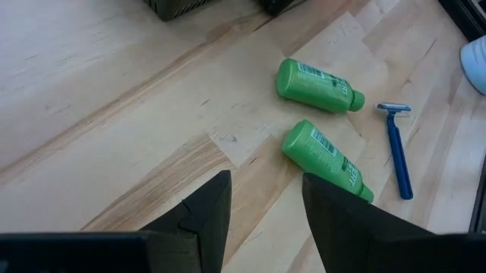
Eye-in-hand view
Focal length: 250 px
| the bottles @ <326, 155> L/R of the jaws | right |
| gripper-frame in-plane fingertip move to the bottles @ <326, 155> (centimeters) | 6.0 to the right, then 3.0 down |
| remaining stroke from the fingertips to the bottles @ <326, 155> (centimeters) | 9.9 |
